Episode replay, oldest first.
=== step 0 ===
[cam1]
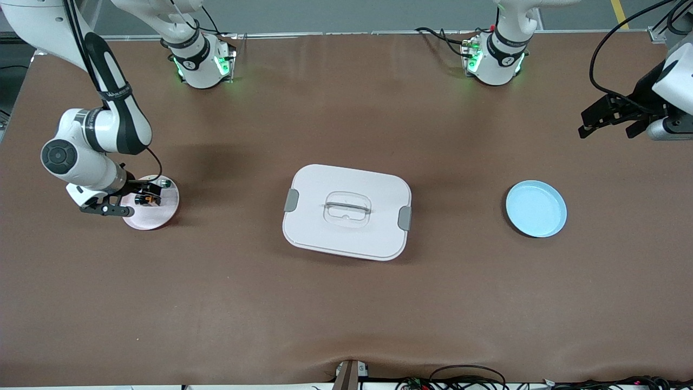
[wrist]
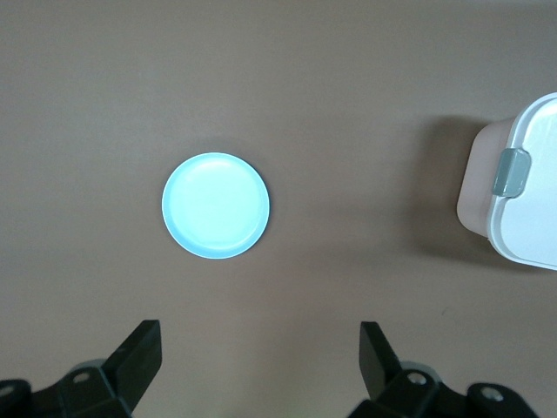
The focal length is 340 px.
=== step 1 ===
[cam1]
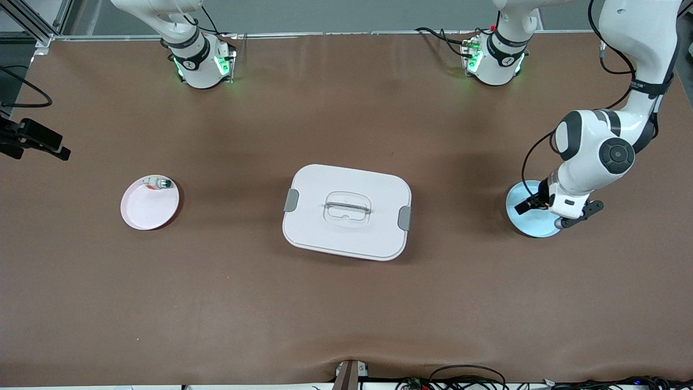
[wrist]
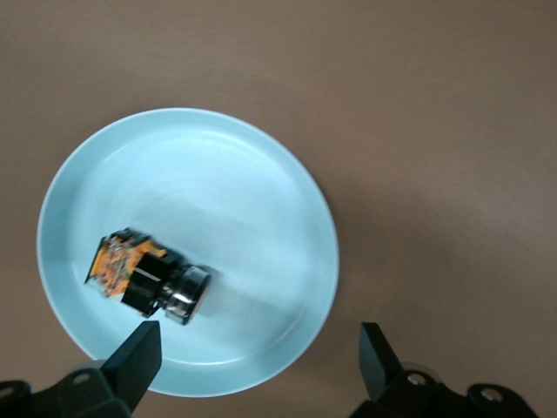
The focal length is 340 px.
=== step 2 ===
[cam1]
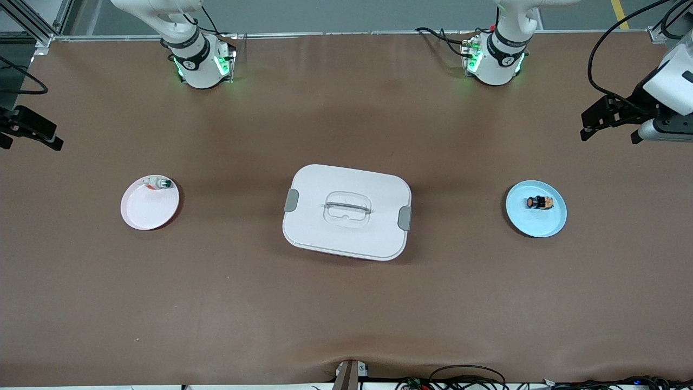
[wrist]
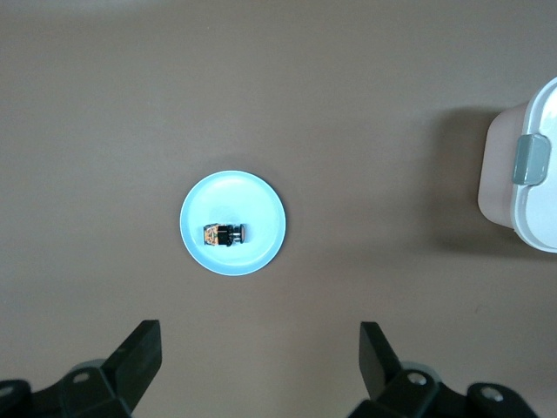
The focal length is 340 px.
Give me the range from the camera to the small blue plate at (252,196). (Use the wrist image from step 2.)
Estimated at 59.7 cm.
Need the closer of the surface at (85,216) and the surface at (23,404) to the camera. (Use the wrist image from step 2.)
It looks like the surface at (23,404) is nearer.
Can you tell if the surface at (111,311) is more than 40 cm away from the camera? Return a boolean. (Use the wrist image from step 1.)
False
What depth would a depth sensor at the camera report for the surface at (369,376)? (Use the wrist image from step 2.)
Close to 13.3 cm.
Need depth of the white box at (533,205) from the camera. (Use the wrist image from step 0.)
Roughly 46.0 cm from the viewpoint.
